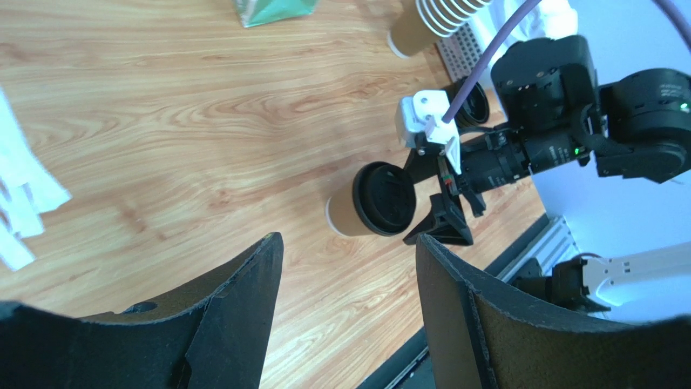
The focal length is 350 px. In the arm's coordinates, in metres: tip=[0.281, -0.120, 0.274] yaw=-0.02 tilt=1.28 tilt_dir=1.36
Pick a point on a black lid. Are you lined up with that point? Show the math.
Black lid: pixel (382, 182)
Going straight down, the gripper lands at: (207, 289)
Error right in the picture ≈ 0.155 m
Error up in the picture ≈ 0.122 m
Picture right, in the arm's axes = (cos(yaw), sin(yaw)) = (cos(-0.02), sin(-0.02)) = (1.000, -0.020)
Picture up, in the arm's axes = (-sin(yaw), cos(yaw)) = (0.020, 1.000)
Move = error right · picture right + error up · picture up = 0.155 · (1.000, -0.020) + 0.122 · (0.020, 1.000) = (0.157, 0.119) m
Target = tip + move = (0.281, -0.120) + (0.157, 0.119) = (0.438, -0.001) m
Length of the move = √(0.157² + 0.119²) = 0.197 m
Lined up (within 0.02 m)? 0.197 ≥ 0.02, so no
